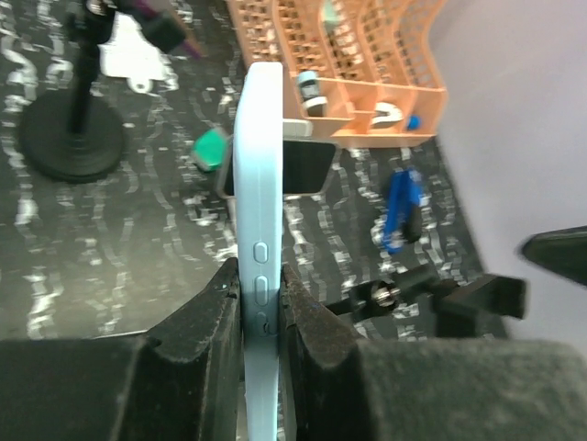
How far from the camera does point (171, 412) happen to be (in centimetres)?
4.7

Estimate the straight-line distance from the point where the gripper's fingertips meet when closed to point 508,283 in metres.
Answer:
0.199

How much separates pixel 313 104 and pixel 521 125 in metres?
0.429

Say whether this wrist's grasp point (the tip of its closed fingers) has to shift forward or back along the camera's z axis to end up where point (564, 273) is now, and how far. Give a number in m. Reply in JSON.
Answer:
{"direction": "forward", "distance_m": 0.047}

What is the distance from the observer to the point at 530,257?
0.195 meters

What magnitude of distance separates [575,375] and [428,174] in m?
0.767

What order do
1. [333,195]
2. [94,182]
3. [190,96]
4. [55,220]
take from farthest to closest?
[333,195], [190,96], [94,182], [55,220]

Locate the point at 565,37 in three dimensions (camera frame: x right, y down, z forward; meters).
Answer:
(0.430, -0.290, 0.655)

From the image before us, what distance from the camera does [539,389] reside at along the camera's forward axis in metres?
0.032

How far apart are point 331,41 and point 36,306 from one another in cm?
59.6

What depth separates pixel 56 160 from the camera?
15.69 inches

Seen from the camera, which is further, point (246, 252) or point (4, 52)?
point (4, 52)

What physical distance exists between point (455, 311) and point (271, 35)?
0.525m

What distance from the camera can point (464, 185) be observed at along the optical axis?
80.8cm

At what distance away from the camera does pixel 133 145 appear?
1.528 feet

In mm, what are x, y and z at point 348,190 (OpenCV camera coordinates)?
(86, -47, 634)

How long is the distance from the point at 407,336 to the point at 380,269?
0.107m

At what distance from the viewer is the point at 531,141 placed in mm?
706

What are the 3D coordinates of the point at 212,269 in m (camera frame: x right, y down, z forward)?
(-0.098, 0.059, 0.470)

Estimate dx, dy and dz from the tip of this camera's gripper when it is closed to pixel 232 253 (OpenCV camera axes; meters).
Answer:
(-0.064, 0.021, 0.342)

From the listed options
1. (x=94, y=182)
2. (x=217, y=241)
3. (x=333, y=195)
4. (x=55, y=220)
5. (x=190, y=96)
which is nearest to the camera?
(x=55, y=220)

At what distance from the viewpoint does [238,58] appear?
0.600m

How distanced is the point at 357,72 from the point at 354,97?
9.4cm

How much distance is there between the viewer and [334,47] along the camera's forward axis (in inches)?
26.90

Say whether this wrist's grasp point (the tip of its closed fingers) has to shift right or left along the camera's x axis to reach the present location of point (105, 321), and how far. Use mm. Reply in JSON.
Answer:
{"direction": "left", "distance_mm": 179}

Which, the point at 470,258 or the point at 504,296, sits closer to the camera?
the point at 504,296

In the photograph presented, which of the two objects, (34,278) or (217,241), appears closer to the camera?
(34,278)
